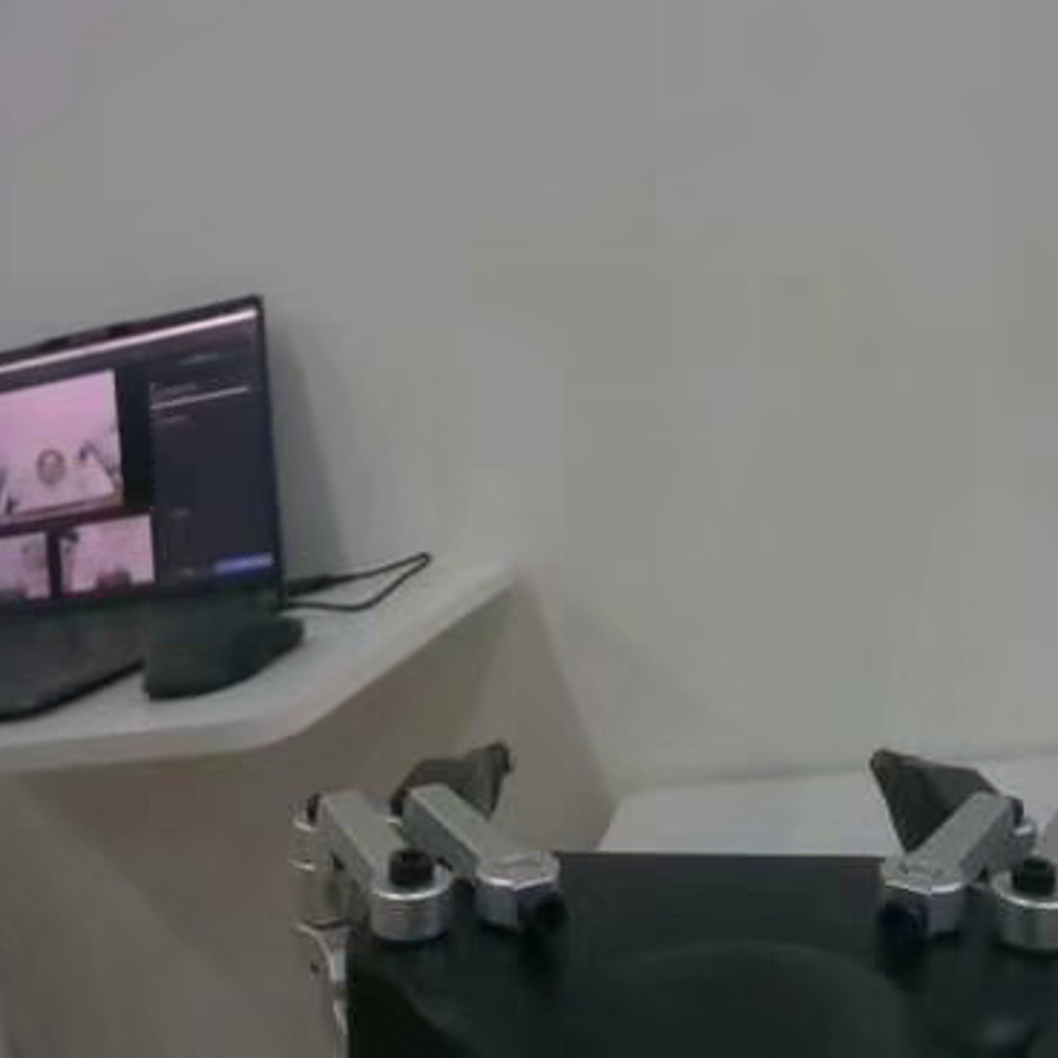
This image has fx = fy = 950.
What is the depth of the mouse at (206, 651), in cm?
53.3
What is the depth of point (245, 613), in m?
0.59
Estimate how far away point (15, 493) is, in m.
0.84
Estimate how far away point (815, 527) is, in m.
0.74
